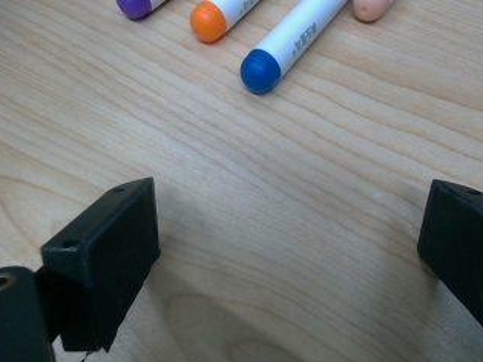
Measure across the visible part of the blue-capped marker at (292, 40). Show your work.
Real size ≈ 1.4 cm
Edge pixels: (277, 27), (304, 51)
Apparent size = √((304 - 277)² + (51 - 27)²) = 36 px
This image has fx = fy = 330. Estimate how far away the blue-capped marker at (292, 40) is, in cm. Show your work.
Distance = focal length · real size / apparent size = 330 · 1.4 / 36 = 12.8 cm
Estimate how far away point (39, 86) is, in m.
0.13
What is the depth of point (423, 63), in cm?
13.8
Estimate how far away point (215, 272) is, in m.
0.10
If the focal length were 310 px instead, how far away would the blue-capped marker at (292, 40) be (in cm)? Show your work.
Distance = focal length · real size / apparent size = 310 · 1.4 / 36 = 12.1 cm
